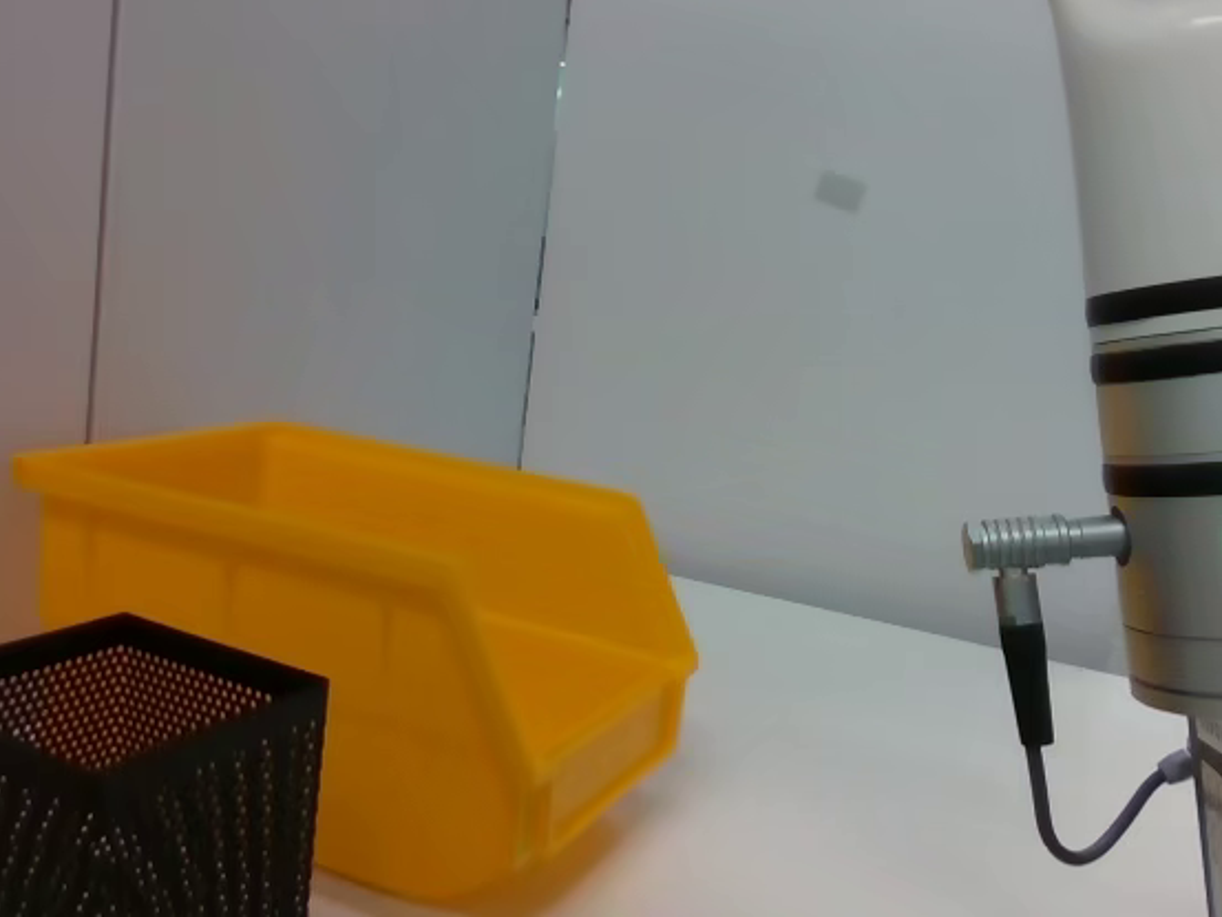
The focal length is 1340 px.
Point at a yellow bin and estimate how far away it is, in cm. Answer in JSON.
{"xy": [518, 652], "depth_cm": 55.0}
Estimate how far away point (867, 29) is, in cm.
84.6
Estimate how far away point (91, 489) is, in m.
0.470
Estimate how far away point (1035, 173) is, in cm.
82.5
